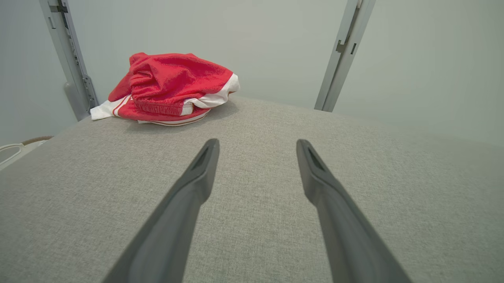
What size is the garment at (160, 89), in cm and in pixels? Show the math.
Actual size ≈ 24.0 cm
Endpoints: (114, 88), (235, 91)
Apparent size = √((235 - 114)² + (91 - 88)²) = 121 px
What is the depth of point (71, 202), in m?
0.19
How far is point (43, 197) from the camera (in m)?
0.19
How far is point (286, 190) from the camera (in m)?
0.24
